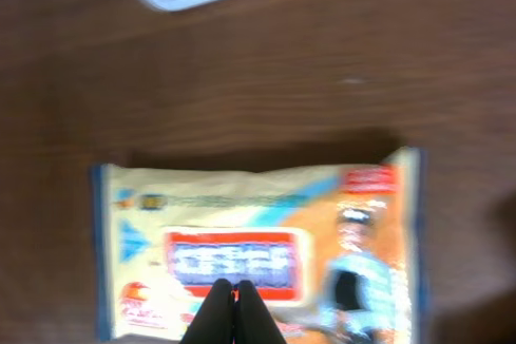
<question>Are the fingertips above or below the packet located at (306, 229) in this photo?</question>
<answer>below</answer>
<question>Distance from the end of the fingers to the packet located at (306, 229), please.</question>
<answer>4.3 inches</answer>
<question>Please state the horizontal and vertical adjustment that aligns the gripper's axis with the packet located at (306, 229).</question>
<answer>right: 1.7 inches, then down: 1.6 inches</answer>
